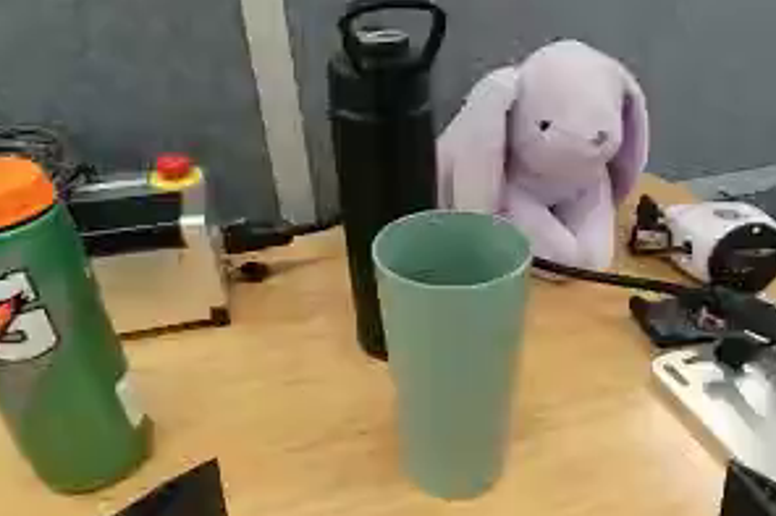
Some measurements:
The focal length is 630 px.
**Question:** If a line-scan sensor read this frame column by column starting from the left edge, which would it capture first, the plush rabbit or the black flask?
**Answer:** the black flask

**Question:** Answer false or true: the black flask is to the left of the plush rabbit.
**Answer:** true

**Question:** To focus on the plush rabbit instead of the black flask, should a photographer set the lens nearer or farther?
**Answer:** farther

